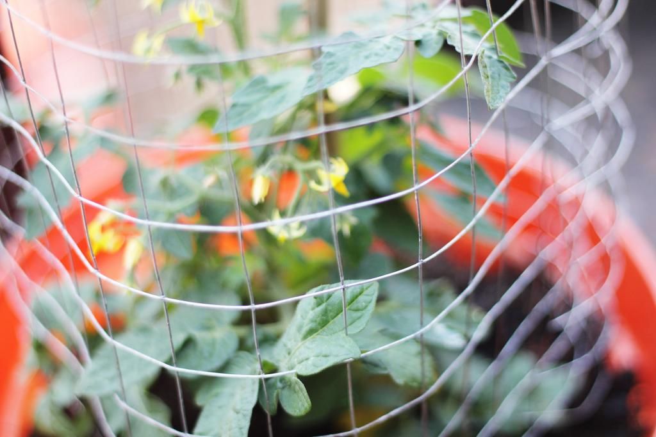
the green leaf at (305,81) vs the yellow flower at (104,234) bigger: the green leaf
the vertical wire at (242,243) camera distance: 50 cm
